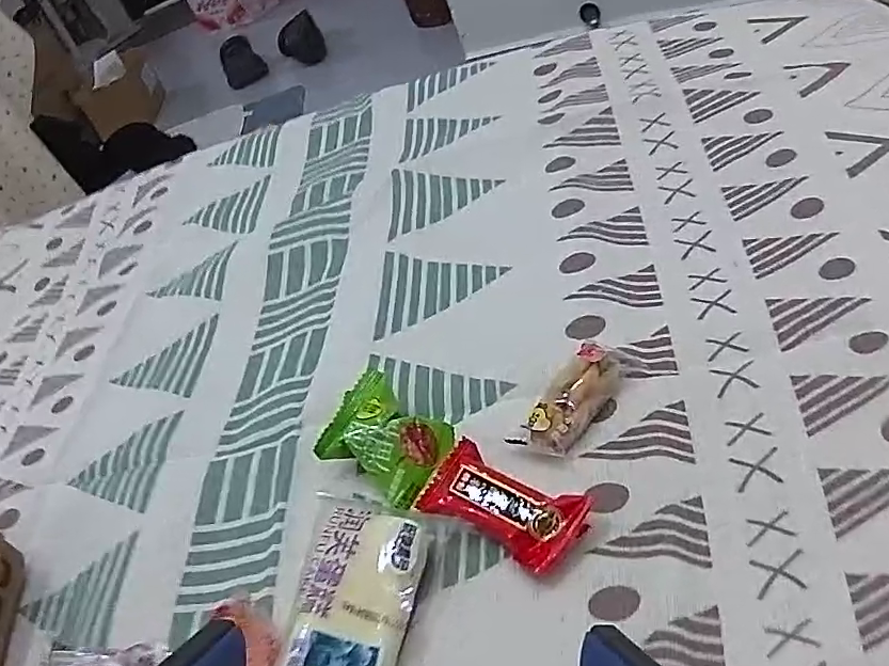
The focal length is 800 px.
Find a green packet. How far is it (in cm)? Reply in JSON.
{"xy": [397, 447], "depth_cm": 32.3}
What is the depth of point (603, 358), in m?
0.320
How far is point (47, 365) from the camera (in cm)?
52.2
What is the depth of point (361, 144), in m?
0.549
